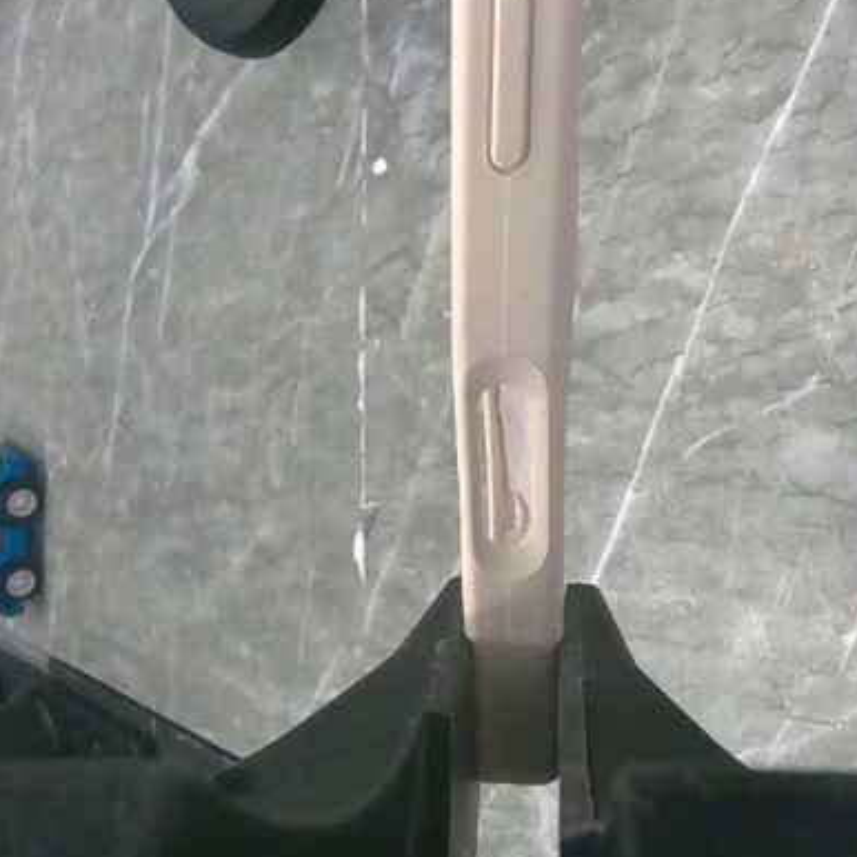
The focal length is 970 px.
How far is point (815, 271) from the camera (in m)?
0.243
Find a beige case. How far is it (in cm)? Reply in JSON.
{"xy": [536, 87], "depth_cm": 8.9}
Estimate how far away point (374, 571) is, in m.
0.364
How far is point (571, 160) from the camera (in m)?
0.092
